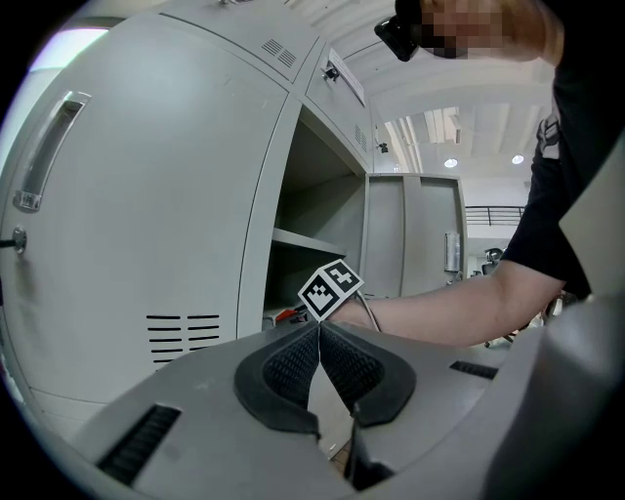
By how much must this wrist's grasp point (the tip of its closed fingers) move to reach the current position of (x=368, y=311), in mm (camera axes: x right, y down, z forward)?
(75, 42, 100)

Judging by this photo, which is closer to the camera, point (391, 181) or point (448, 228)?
point (448, 228)

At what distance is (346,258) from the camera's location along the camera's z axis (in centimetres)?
39.8

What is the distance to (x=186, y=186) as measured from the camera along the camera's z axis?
97 millimetres

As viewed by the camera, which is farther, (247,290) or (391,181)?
(391,181)

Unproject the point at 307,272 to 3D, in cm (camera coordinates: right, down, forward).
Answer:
(-2.5, 8.0, 48.9)

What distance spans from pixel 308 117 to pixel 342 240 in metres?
0.307

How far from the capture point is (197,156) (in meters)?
0.100

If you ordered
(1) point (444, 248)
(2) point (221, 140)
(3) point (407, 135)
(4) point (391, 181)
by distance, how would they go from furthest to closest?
(3) point (407, 135) > (4) point (391, 181) > (1) point (444, 248) > (2) point (221, 140)

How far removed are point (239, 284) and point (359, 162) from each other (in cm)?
37.3

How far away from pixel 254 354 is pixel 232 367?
13 millimetres

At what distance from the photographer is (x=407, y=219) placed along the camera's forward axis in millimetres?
315

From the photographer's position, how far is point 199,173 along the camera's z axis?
0.104 m

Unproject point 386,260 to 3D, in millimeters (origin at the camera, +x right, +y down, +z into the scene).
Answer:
(171, 27, 332)

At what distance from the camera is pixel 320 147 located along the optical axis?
289 mm

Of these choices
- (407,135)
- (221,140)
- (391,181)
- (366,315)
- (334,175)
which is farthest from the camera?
(407,135)

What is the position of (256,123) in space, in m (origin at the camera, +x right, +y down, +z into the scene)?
(-0.069, -0.149, 0.137)

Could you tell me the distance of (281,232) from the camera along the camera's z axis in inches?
9.05

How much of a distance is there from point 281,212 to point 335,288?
504 mm

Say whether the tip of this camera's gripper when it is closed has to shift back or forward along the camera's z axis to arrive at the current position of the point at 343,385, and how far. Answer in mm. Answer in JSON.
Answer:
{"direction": "back", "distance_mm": 35}

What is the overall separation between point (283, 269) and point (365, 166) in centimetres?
45.8

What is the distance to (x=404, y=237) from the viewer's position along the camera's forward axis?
12.38 inches

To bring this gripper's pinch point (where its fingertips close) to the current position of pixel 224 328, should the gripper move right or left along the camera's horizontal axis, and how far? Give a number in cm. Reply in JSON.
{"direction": "left", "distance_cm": 9.9}

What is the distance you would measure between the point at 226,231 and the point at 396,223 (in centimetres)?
35.3

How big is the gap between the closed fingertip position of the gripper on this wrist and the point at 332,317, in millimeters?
141

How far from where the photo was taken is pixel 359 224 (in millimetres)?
384

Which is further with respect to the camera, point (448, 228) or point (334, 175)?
point (334, 175)
